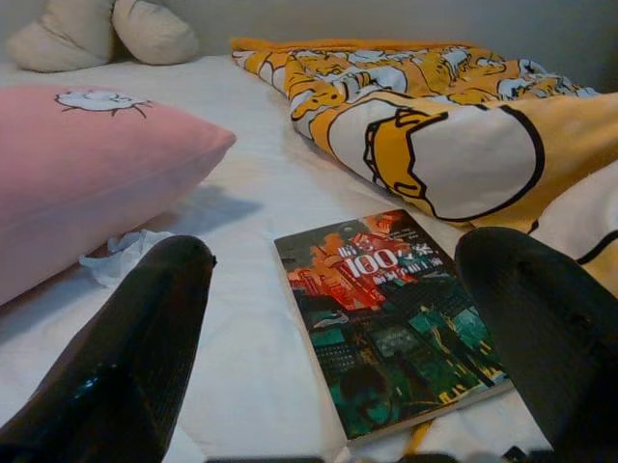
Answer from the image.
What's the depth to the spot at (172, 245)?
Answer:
9.1 centimetres
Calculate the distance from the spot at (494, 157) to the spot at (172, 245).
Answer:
30.8 centimetres
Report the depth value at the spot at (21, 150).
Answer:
28.1 centimetres
